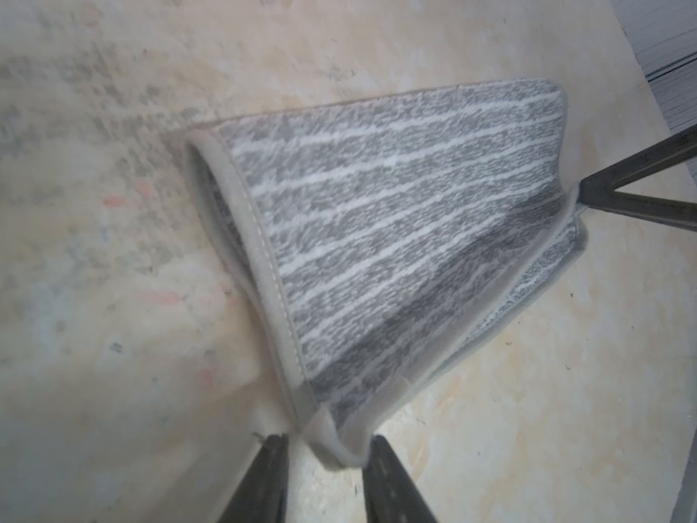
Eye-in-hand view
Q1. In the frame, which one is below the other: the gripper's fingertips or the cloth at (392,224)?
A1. the gripper's fingertips

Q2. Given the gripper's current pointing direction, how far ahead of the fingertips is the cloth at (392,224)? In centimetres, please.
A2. 5.8

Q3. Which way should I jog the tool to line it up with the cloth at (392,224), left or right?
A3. right

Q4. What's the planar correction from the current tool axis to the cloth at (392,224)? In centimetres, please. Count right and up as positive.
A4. [3.4, 4.8]

